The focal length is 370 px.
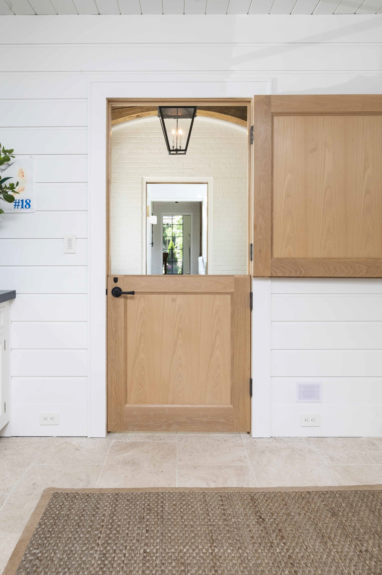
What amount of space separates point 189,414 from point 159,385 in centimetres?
28

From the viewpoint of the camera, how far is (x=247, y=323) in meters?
2.41

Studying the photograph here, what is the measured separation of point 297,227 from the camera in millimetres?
2283

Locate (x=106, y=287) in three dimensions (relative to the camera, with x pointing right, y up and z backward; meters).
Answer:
(-0.55, 0.00, -2.39)

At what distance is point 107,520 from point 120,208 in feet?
5.63

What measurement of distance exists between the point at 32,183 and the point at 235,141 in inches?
52.0

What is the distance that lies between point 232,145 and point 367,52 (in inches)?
39.2

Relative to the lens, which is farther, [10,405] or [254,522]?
[10,405]

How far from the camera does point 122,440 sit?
2.35 metres

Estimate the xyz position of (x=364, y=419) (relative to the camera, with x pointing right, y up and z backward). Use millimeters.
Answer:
(1132, -862, -2400)

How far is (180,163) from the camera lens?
234cm

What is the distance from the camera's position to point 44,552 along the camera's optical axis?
141 cm

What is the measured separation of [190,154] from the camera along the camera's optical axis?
7.70ft

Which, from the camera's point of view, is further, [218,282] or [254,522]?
[218,282]

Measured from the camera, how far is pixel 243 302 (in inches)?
94.6

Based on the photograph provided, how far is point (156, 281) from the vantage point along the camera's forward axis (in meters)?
2.38

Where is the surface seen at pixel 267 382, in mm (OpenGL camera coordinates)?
(491, -610, -2379)

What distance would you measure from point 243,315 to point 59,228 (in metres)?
1.31

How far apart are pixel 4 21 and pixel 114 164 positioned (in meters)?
1.07

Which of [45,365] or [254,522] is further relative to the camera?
[45,365]

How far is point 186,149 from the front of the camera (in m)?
2.35
